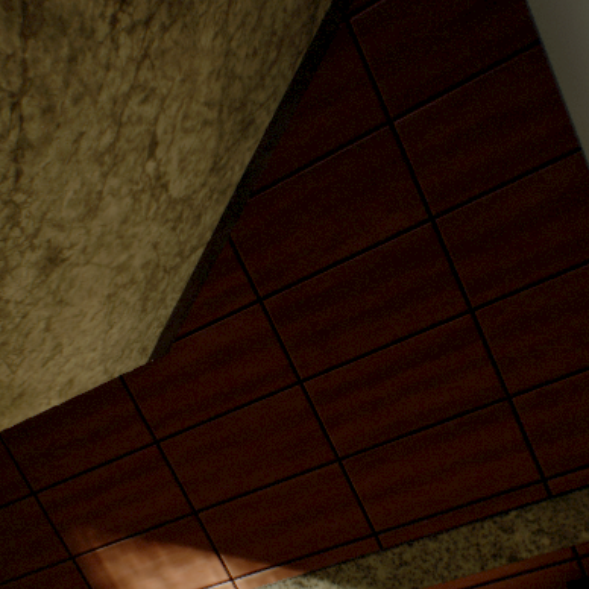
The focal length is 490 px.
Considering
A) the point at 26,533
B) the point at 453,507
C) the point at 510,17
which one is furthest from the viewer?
the point at 26,533

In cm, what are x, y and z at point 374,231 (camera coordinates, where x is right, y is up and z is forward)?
(42, 31, 247)

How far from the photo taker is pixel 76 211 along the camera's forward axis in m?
1.53

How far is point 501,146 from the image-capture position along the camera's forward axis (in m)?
2.25

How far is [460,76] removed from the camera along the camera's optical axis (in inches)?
89.2

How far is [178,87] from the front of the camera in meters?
1.61

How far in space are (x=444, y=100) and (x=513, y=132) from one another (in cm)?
36

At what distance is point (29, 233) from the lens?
4.65 ft

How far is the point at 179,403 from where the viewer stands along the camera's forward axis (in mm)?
2920

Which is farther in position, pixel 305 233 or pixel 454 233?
pixel 305 233

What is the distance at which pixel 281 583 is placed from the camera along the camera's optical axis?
113 inches

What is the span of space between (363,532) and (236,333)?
54.1 inches

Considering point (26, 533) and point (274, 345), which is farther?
point (26, 533)

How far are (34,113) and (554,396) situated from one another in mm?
2383

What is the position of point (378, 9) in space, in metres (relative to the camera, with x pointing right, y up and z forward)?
(0.41, 1.30, 2.34)

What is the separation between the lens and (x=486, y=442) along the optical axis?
243cm

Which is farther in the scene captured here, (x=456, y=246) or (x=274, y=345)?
(x=274, y=345)

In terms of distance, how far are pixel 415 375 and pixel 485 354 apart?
0.38 metres

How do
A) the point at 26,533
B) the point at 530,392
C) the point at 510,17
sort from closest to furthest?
the point at 510,17, the point at 530,392, the point at 26,533

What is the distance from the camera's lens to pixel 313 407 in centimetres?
269

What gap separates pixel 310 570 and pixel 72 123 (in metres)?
2.66

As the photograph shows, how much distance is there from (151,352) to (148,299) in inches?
19.2

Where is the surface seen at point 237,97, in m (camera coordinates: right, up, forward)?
(-0.20, 0.73, 1.95)
